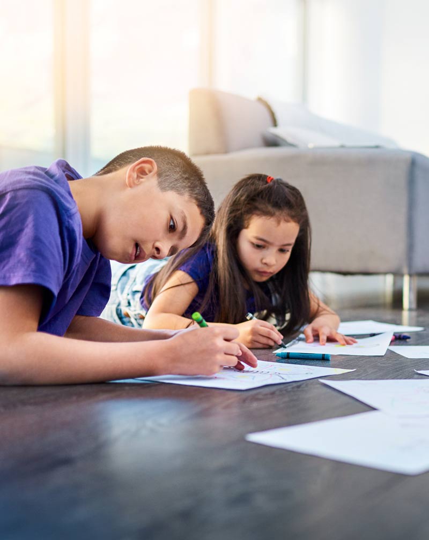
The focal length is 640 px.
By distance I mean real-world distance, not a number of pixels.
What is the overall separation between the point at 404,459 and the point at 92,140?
2972 millimetres

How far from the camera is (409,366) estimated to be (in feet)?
3.62

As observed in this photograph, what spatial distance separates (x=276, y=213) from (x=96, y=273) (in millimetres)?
577

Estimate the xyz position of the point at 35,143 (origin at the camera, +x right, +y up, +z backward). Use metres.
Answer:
(-0.83, 0.58, -2.96)

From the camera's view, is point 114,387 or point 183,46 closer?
point 114,387

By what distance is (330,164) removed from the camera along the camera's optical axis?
2586 mm

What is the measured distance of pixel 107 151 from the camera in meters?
3.39

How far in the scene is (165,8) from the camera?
12.3 ft

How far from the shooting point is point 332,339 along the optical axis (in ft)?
4.87

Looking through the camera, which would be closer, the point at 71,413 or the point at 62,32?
the point at 71,413

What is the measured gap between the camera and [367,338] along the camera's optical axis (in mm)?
1525

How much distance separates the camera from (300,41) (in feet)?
17.0

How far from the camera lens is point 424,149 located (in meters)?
5.42

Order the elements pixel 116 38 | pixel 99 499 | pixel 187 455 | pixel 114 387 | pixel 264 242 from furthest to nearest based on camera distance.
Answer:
pixel 116 38, pixel 264 242, pixel 114 387, pixel 187 455, pixel 99 499

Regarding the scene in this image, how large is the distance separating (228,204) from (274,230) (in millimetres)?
150

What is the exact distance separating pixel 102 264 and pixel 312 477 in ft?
2.32

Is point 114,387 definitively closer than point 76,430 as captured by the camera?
No

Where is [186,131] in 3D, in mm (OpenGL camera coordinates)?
(-174, 857, -3975)

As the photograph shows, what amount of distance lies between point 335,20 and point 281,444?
16.6 feet

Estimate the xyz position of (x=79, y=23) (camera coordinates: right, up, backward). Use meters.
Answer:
(-0.64, 1.18, -3.06)

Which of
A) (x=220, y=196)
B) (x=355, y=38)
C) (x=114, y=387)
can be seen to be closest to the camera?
(x=114, y=387)

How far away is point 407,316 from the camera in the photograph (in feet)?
7.34

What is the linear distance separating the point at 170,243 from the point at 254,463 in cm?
52
